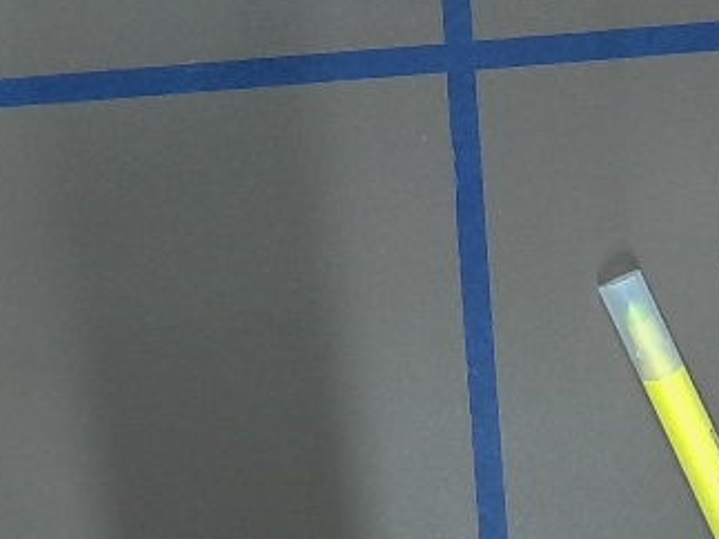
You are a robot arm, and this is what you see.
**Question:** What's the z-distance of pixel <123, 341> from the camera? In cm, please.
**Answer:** 37.6

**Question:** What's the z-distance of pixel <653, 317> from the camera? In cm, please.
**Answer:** 34.9

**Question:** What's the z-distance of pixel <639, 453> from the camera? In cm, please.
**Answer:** 35.9

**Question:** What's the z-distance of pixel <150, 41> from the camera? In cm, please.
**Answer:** 36.5

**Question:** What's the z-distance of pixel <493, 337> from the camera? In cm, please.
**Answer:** 36.1

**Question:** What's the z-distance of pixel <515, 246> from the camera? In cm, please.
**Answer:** 35.7

